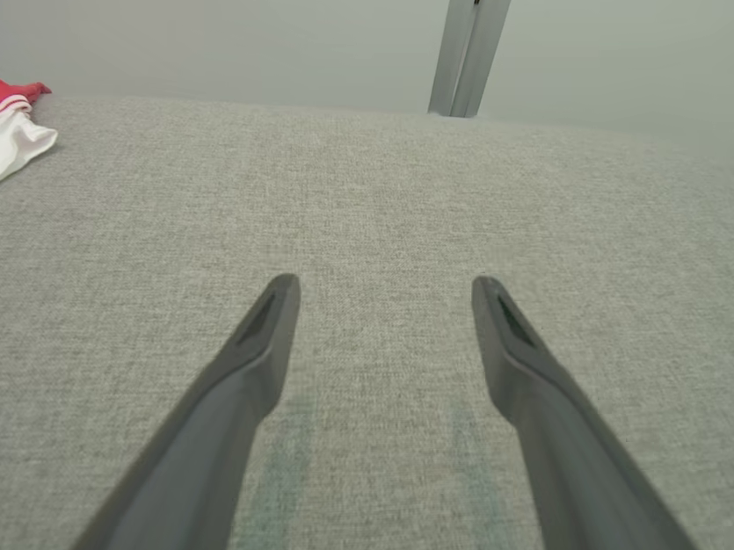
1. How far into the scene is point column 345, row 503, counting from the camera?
Its depth is about 11.3 centimetres.
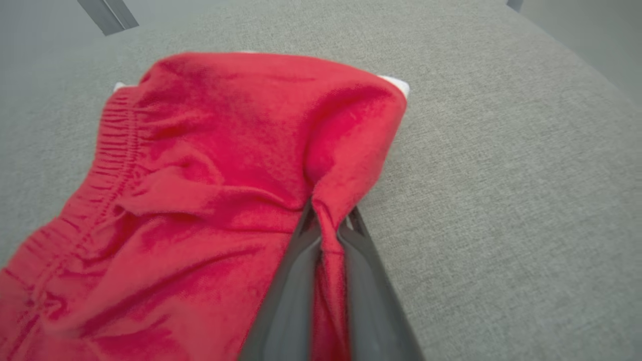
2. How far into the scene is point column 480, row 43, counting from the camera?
Its depth is about 19.2 centimetres.
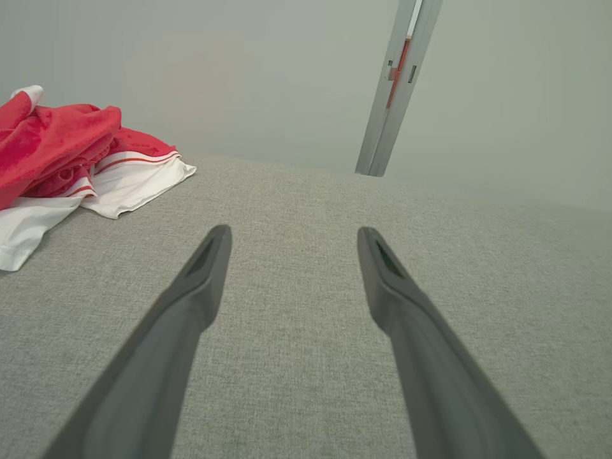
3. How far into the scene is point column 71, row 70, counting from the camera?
Its depth is about 62.4 centimetres.
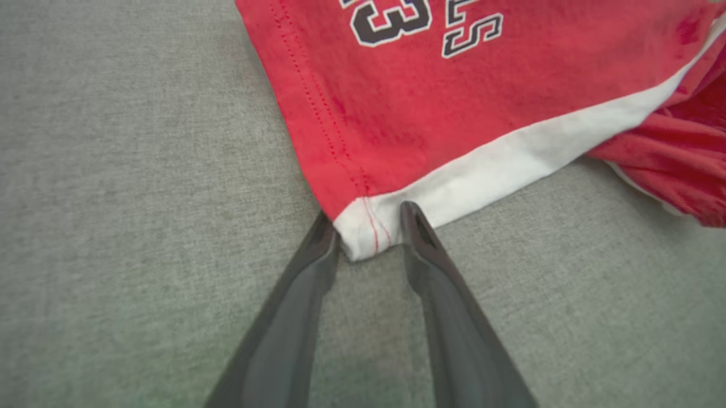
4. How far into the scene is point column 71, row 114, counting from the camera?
Its depth is about 9.8 centimetres.
